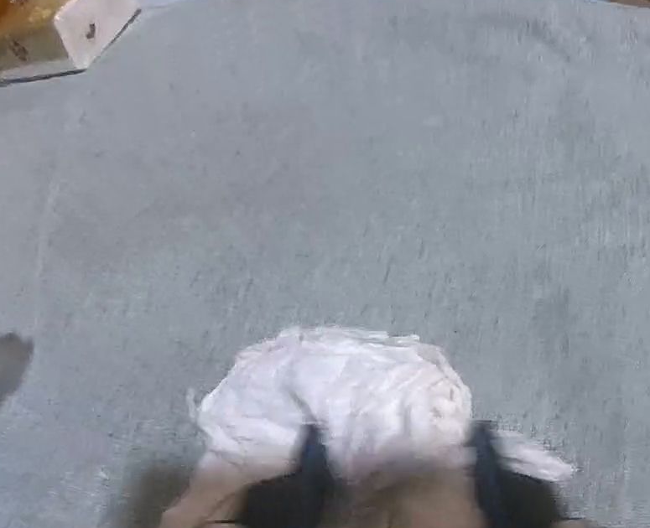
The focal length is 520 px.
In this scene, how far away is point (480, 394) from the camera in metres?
0.130

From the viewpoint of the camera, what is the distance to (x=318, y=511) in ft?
0.302

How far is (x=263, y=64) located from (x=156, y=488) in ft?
0.730

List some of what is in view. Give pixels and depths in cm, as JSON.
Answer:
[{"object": "crumpled white tissue", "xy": [346, 397], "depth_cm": 11.5}]

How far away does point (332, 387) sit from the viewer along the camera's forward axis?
0.118 meters

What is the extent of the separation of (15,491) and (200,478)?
0.075 metres

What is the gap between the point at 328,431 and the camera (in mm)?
112

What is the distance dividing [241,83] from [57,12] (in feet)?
0.586

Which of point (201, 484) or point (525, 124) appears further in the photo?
point (525, 124)

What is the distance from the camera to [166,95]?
0.273m

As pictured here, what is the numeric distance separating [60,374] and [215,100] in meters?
0.158

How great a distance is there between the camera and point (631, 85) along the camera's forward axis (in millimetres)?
202

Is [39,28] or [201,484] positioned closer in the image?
[201,484]

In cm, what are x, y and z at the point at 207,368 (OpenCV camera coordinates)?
(-3.6, 3.1, 15.2)

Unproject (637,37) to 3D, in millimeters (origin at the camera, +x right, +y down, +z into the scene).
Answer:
(159, -125, 217)

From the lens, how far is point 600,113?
0.644ft

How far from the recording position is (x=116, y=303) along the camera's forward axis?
0.580ft

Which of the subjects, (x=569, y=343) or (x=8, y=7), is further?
(x=8, y=7)
